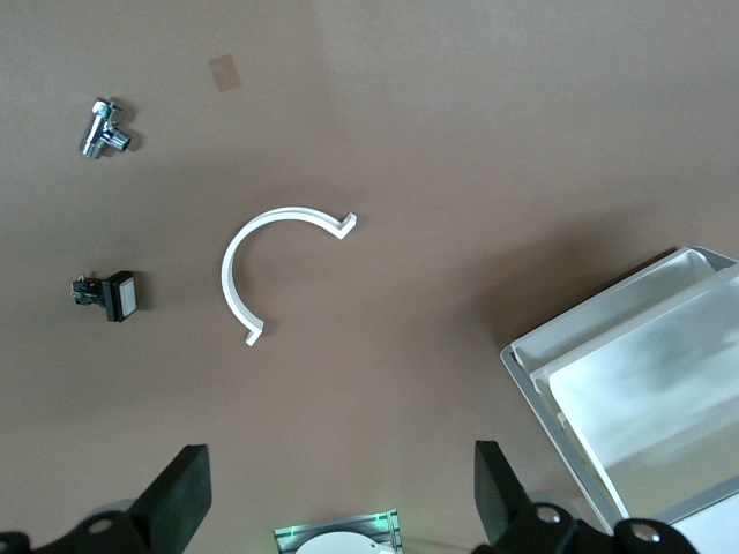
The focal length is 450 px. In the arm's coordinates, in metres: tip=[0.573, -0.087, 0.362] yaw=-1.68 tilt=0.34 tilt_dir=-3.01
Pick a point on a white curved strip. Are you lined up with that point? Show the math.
White curved strip: pixel (337, 227)
Where the gripper would land: (334, 204)
Offset right in the picture ≈ 0.002 m
Offset up in the picture ≈ -0.021 m
Picture right, in the arm's axes = (cos(yaw), sin(yaw)) = (cos(-1.68), sin(-1.68)) = (-0.109, -0.994)
Picture up, in the arm's axes = (-sin(yaw), cos(yaw)) = (0.994, -0.109)
Move = offset right · picture right + offset up · picture up = 0.002 · (-0.109, -0.994) + (-0.021) · (0.994, -0.109) = (-0.021, 0.000) m
Target = tip + move = (0.573, -0.087) + (-0.021, 0.000) = (0.552, -0.087) m
Length of the move = √((-0.021)² + 0.000²) = 0.021 m
Lined up (within 0.02 m)? 0.021 ≥ 0.02, so no
